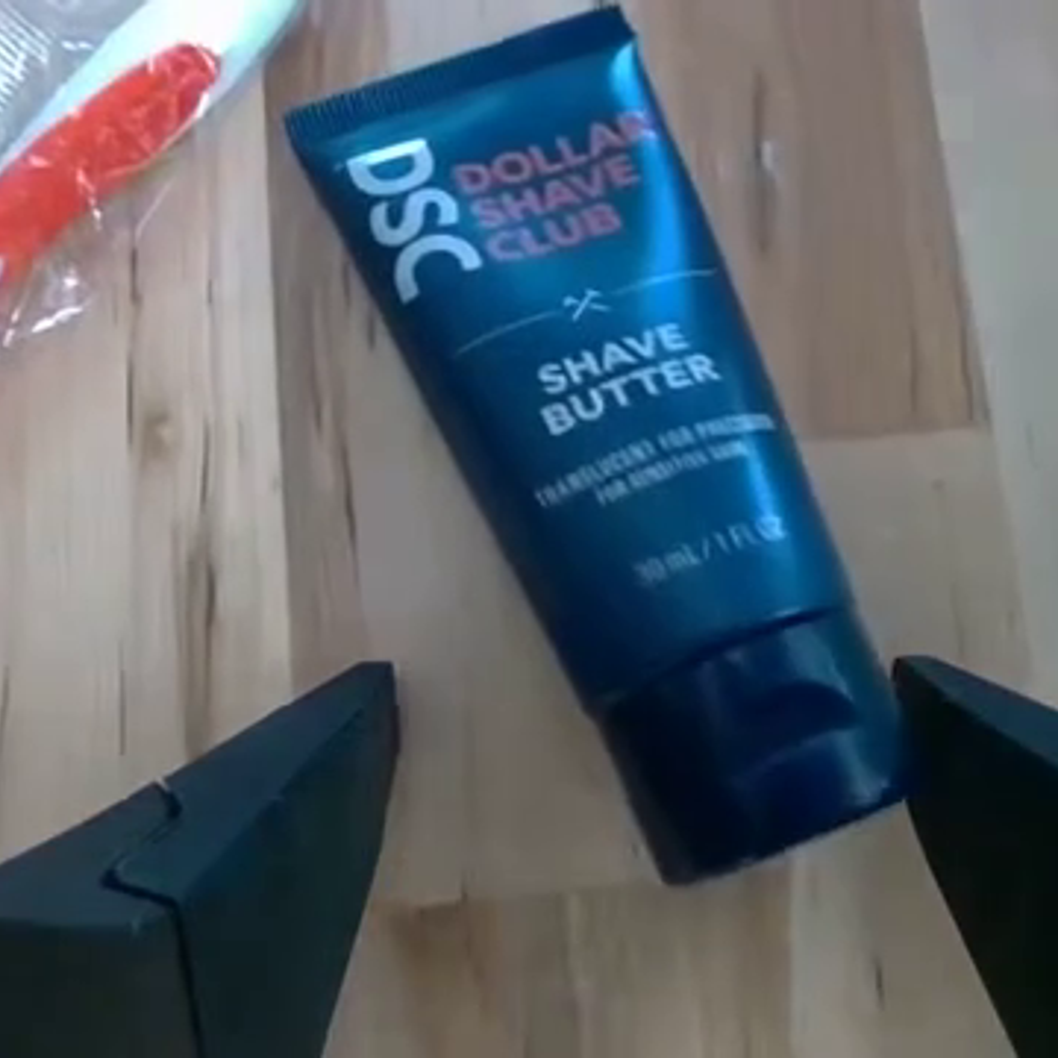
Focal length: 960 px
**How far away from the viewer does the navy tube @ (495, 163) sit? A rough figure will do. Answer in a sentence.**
The range from the camera to the navy tube @ (495, 163) is 4 inches.

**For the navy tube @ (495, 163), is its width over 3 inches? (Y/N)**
N

